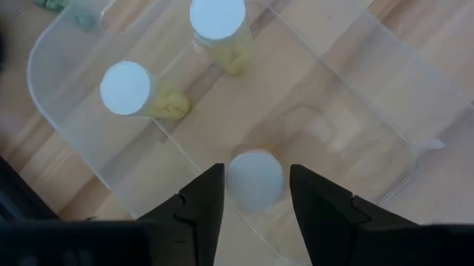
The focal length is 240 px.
Suppose a bug flipped the camera feed horizontally. Would the white cap at [216, 15] then show up to the left or right of the small bottle at [137, 94]?
Answer: left
If the white cap at [216, 15] started tipping sideways toward the small bottle at [137, 94], which side of the white cap at [216, 15], right or left as the camera sees it, would need a brace?
Answer: left
With scissors working up from the picture's bottom, which of the white cap at [216, 15] or the small bottle at [137, 94] do they reach first?
Answer: the small bottle
With y pointing up, when moving the mouse from the small bottle at [137, 94] to the white cap at [216, 15], is the vertical offset negative or positive?
Answer: positive
